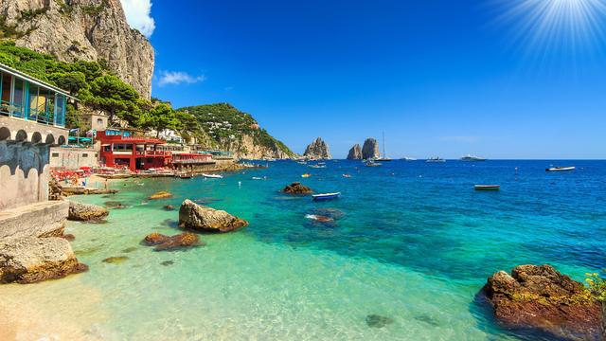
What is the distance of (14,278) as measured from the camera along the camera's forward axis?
1098cm

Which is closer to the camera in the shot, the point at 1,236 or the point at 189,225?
the point at 1,236

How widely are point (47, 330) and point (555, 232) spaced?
29868 mm

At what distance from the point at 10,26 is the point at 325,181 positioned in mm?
90442

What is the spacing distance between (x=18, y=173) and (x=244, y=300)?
45.6ft

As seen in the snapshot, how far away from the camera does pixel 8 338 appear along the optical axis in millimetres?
7770

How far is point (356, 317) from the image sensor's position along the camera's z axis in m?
9.80

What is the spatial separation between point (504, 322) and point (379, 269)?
17.8 feet

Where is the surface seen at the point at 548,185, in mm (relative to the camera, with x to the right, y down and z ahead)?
(51035, 3048, 62156)

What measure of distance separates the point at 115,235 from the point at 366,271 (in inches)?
586

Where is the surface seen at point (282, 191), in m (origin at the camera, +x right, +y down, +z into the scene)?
(-2.94, 3.08, 43.22)

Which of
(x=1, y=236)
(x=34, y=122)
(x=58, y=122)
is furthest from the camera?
(x=58, y=122)

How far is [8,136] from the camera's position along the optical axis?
13484 mm

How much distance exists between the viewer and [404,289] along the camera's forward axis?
12.1 m

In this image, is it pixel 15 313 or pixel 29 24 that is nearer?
pixel 15 313

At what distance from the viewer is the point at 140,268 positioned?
13.1m

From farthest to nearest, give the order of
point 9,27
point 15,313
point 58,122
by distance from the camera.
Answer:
point 9,27, point 58,122, point 15,313

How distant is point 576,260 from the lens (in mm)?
16578

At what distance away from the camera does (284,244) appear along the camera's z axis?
58.2 feet

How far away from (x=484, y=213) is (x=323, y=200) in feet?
54.9

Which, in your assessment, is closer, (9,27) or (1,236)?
(1,236)

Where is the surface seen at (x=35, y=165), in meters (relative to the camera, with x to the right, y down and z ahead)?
(-14.69, -0.29, 16.44)

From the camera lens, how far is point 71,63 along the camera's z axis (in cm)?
7475
